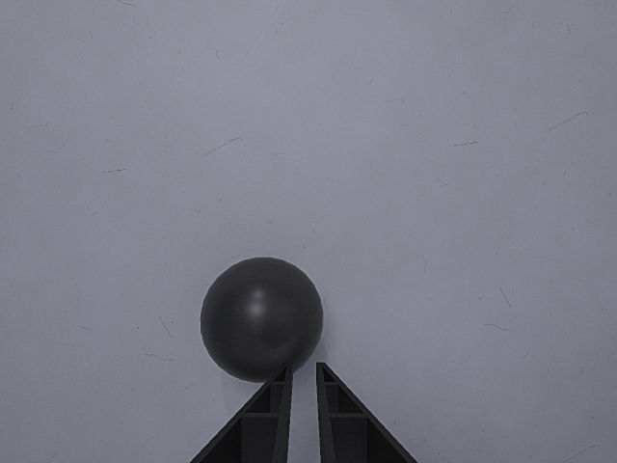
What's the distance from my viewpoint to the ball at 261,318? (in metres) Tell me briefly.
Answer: The ball at 261,318 is at a depth of 0.153 m.
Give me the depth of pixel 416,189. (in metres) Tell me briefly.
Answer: Pixel 416,189 has a depth from the camera of 0.212 m.
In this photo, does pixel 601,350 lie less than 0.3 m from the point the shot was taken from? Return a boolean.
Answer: True
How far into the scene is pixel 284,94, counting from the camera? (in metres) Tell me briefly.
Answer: Pixel 284,94 sits 0.206 m from the camera.
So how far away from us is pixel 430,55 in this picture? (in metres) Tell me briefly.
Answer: The depth of pixel 430,55 is 0.208 m.
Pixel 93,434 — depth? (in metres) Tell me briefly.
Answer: The image puts pixel 93,434 at a depth of 0.214 m.
